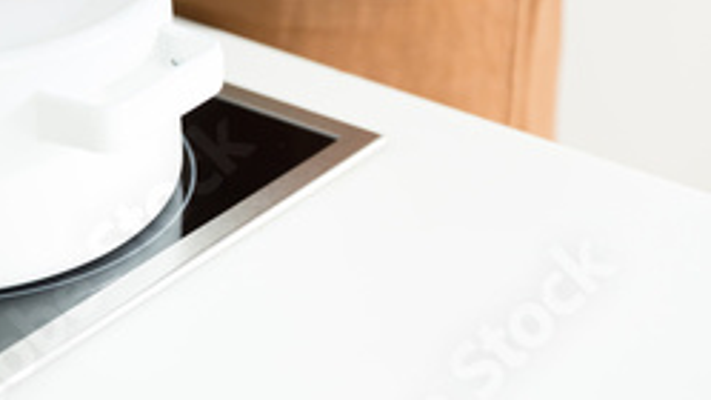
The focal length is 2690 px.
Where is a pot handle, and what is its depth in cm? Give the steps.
Location: (138, 95)
Opposite edges: (47, 138), (224, 55)
Size in pixels = √((224 - 47)² + (138 - 55)²) = 195 px
True size ≈ 8.1 cm
Distance = focal length × true size / size in pixels = 2690 × 8.1 / 195 = 111.7 cm
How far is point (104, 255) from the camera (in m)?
1.18
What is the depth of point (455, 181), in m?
1.24
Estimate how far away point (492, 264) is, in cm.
117.2
